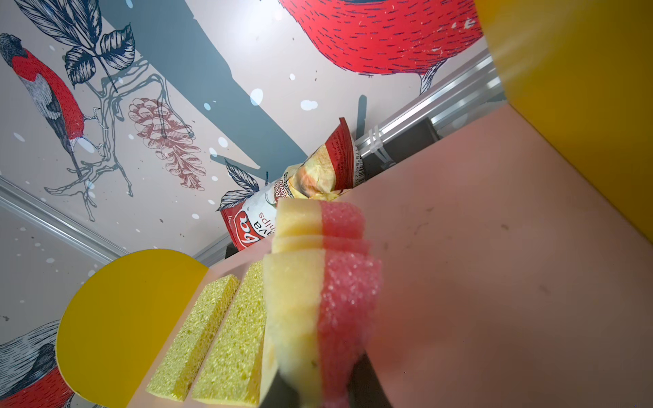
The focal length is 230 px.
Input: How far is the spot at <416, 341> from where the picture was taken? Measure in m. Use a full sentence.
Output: Looking through the camera, the spot at <416, 341> is about 0.114 m away.
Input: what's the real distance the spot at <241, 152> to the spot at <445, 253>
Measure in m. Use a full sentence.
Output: The 3D distance between the spot at <241, 152> and the spot at <445, 253> comes to 0.350 m.
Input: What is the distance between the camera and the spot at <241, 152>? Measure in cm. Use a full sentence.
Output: The z-distance from the camera to the spot at <241, 152> is 39.1 cm.
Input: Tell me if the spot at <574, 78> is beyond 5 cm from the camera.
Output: yes
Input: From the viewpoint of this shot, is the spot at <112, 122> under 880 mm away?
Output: yes
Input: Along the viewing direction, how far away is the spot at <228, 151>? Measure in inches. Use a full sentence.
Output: Relative to the camera, the spot at <228, 151> sits at a depth of 15.5 in.
